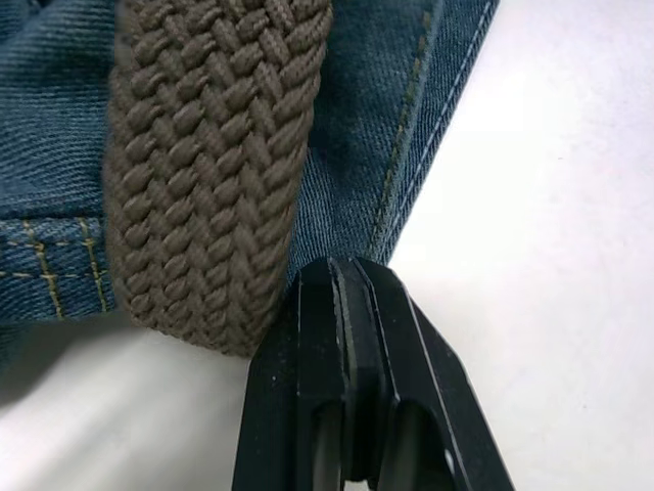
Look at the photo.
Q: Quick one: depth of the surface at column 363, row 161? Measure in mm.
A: 93 mm, roughly.
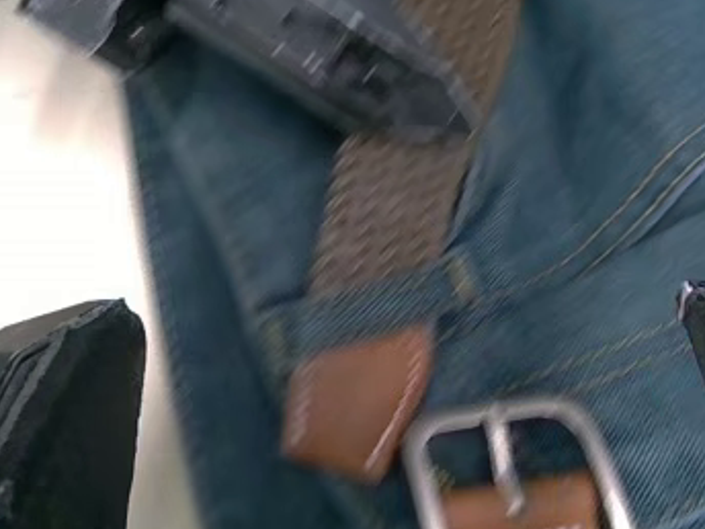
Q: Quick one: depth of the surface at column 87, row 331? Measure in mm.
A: 81 mm, roughly.
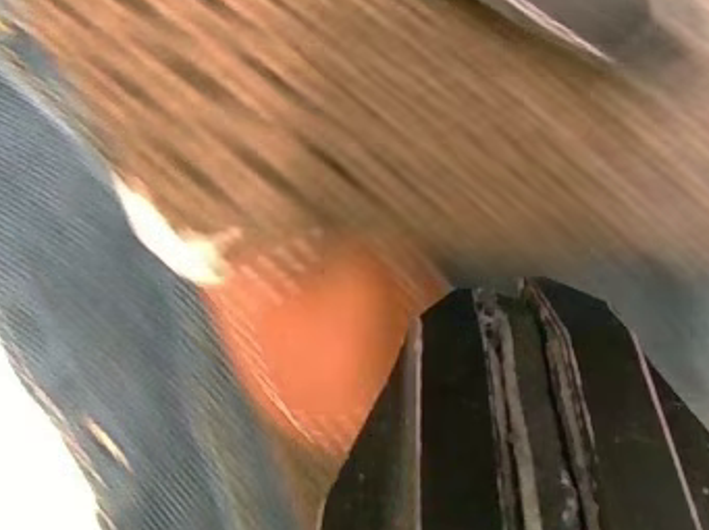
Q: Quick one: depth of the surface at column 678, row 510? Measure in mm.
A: 59 mm, roughly.
